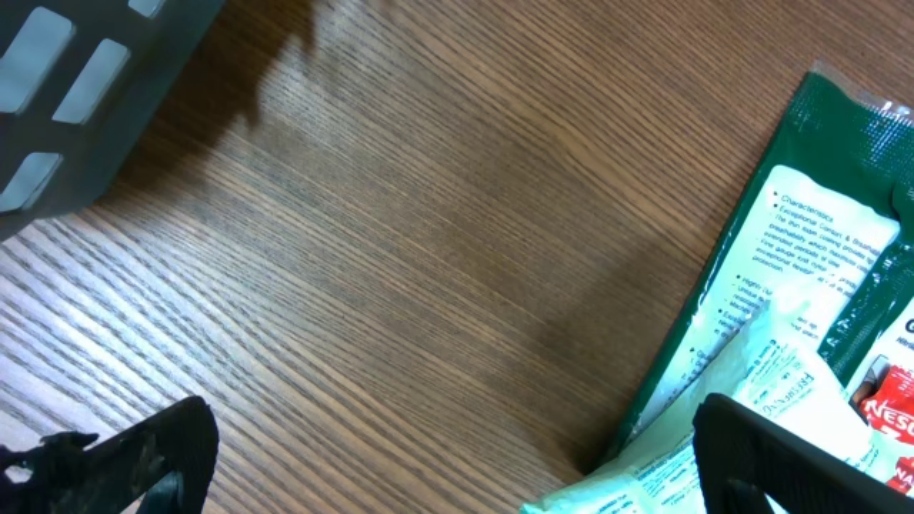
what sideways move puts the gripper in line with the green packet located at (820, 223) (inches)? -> right: 5.5 inches
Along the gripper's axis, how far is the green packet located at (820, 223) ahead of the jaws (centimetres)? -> 9.4 centimetres
